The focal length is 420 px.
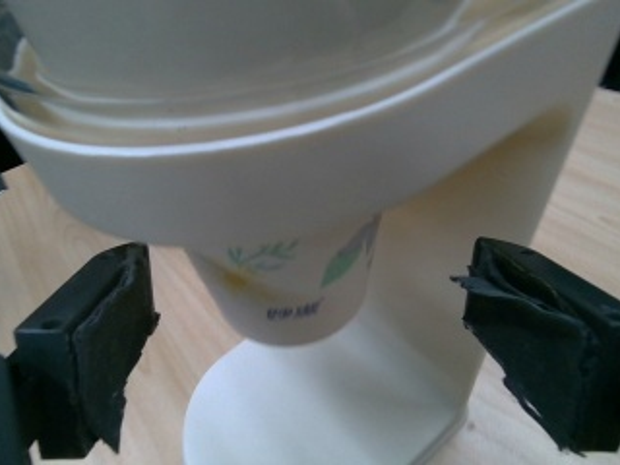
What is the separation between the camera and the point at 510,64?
0.07m

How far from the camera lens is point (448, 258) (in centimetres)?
14.7

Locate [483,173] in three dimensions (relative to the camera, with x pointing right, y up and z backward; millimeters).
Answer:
(46, 16, -117)

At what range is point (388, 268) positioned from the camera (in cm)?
17.8

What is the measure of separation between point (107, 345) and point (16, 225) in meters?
0.35

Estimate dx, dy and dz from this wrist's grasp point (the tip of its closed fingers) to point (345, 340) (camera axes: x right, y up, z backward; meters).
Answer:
(0.019, -0.051, -0.113)

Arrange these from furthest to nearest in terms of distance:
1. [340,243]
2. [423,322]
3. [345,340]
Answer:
[345,340] > [423,322] > [340,243]

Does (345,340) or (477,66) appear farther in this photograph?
(345,340)

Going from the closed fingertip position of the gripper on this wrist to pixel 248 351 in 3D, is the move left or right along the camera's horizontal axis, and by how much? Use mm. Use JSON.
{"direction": "left", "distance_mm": 33}

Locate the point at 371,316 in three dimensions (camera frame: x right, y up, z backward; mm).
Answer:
(29, -41, -209)

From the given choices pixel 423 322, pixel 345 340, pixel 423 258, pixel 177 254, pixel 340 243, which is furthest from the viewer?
pixel 177 254

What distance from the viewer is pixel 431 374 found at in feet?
0.64

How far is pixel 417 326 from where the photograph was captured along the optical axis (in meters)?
0.18

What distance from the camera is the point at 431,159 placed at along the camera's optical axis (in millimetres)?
66

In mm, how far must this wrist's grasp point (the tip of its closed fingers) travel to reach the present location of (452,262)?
60

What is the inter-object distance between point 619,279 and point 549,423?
23.4 centimetres

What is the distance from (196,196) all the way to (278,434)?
0.567 feet

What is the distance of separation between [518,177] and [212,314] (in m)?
0.20

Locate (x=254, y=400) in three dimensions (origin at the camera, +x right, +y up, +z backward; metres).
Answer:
(-0.028, -0.084, -0.209)

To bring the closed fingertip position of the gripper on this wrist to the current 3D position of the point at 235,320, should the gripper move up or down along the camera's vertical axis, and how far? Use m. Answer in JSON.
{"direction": "down", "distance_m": 0.020}

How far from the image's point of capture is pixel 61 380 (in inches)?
2.43

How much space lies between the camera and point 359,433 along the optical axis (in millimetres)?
194

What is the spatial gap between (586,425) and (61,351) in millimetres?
84

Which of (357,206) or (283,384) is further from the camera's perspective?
(283,384)

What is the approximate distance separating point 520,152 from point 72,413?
108 millimetres

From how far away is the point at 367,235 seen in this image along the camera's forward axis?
108mm

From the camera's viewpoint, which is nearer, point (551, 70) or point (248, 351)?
point (551, 70)
